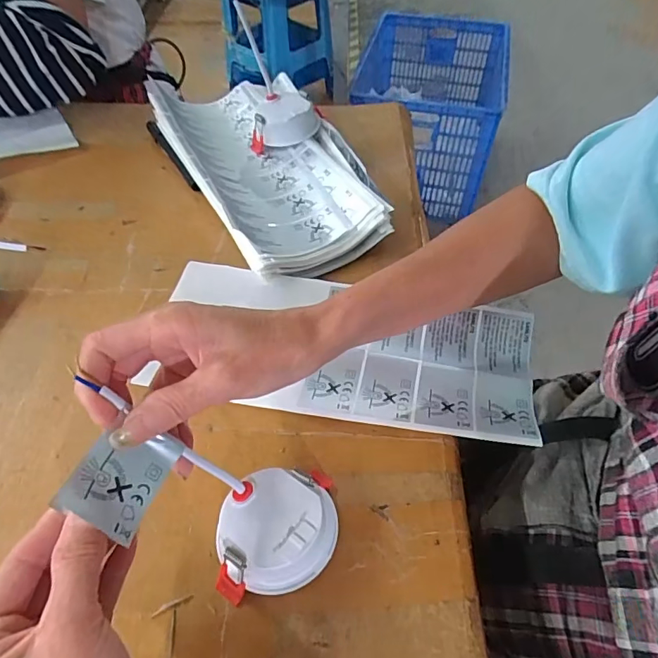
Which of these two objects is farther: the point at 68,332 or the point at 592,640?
the point at 68,332

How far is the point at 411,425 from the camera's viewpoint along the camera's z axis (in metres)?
0.322

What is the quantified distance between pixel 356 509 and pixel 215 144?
41.6cm

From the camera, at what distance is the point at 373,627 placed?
251 mm

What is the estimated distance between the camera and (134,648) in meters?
0.245

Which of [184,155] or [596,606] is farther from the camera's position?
[184,155]

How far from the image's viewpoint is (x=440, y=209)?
176.4 centimetres

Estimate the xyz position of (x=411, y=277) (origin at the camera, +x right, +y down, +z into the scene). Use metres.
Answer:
(0.052, -0.031, 0.298)

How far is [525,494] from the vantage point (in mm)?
347

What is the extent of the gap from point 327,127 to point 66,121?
0.329 meters

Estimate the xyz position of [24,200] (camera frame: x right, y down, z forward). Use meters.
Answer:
(-0.319, -0.133, 0.505)

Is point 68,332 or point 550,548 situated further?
point 68,332

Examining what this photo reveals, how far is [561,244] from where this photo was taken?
33.3cm

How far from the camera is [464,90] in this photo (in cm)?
209.1

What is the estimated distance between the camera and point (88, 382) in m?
0.228

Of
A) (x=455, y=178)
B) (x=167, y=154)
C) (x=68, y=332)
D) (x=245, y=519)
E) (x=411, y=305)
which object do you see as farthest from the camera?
(x=455, y=178)

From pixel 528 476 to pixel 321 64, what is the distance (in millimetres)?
2509

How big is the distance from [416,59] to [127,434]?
7.434 feet

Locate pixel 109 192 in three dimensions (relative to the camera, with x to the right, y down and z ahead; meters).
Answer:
(-0.232, -0.143, 0.510)

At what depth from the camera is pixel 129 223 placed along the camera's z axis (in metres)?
0.485

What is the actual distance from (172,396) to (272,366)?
0.052 meters

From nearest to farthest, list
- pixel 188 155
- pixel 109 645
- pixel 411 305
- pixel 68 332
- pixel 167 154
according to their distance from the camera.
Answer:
pixel 109 645 → pixel 411 305 → pixel 68 332 → pixel 188 155 → pixel 167 154

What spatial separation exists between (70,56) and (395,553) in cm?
63.4
